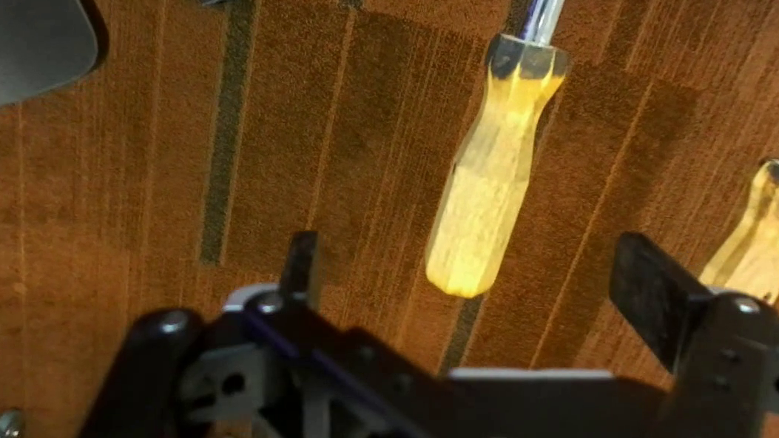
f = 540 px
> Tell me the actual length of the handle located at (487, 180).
Roughly 11.6 cm.
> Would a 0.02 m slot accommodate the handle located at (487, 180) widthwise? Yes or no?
No
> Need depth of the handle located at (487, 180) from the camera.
Close to 24.0 cm.
